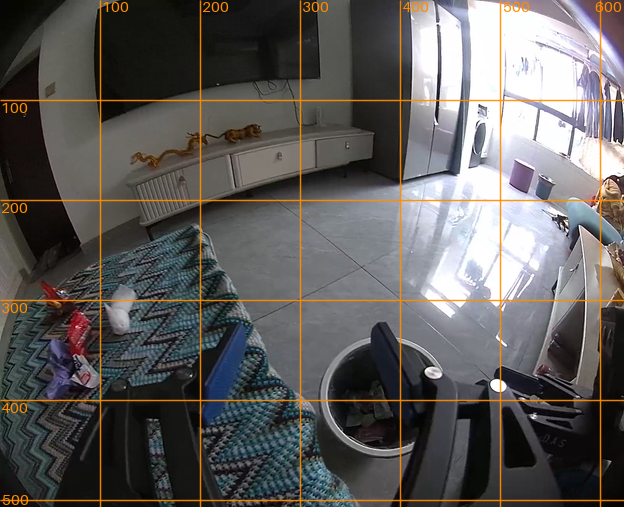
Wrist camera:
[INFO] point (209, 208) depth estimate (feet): 4.9
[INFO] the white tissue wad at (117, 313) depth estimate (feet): 0.7
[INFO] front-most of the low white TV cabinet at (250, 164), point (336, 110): low white TV cabinet at (250, 164)
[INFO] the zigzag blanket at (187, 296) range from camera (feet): 0.9
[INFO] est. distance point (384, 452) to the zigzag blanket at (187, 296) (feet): 1.2
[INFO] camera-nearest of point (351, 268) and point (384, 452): point (384, 452)
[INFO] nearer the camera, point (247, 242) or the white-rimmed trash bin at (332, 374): white-rimmed trash bin at (332, 374)
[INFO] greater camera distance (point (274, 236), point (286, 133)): point (286, 133)
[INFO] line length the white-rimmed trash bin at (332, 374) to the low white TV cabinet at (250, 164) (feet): 4.4
